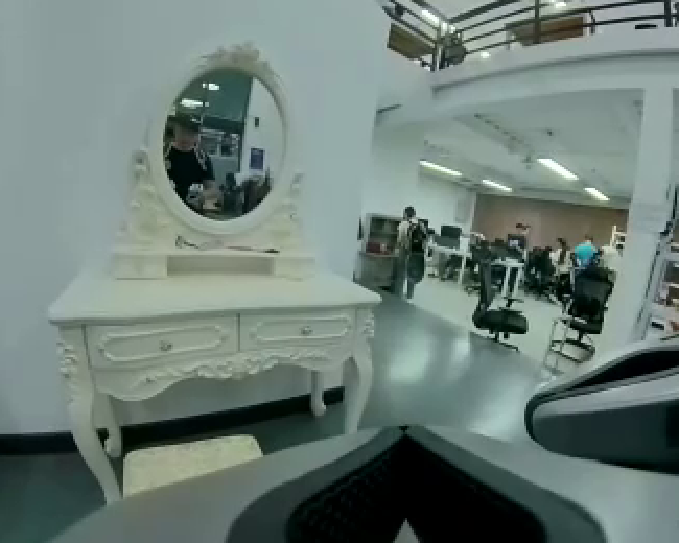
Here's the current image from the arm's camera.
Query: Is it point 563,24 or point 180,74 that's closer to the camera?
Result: Point 180,74
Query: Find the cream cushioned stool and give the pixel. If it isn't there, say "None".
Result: 193,462
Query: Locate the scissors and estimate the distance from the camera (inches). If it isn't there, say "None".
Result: None
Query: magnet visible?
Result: Nope
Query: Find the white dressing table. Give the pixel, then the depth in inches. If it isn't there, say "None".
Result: 214,301, 34.2 in
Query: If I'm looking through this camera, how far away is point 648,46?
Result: 52.8 in
